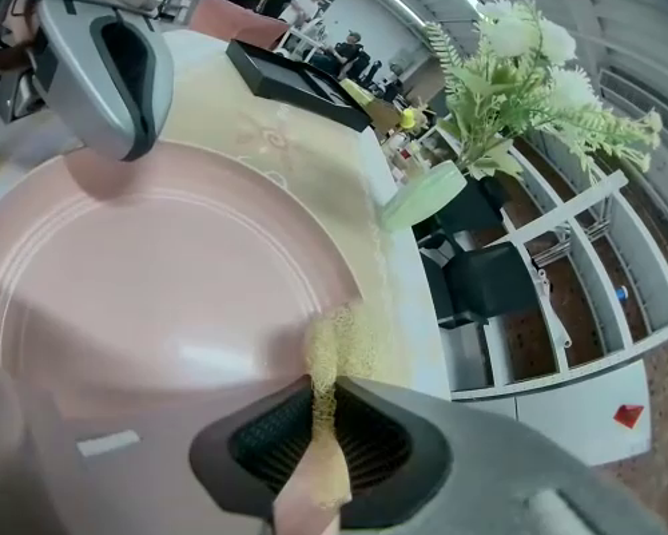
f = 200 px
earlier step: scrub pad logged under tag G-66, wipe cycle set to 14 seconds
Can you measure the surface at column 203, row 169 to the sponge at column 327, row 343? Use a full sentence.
The segment joining the surface at column 203, row 169 and the sponge at column 327, row 343 has a length of 0.143 metres.
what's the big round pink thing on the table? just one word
plate
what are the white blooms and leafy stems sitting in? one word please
vase
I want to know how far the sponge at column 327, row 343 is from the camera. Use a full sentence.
Seen from the camera, the sponge at column 327, row 343 lies at a depth of 0.111 metres.
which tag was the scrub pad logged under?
tag G-66
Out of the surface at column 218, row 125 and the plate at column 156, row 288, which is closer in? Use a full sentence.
Measured from the camera, the closer of the surface at column 218, row 125 and the plate at column 156, row 288 is the plate at column 156, row 288.
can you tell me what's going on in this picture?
a gripper is holding a yellowish, spongy-looking thing at the edge of a big pink plate on a table, with a vase of white flowers and some shelving beyond it.
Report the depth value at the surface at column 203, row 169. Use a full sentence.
The range from the camera to the surface at column 203, row 169 is 0.119 metres.
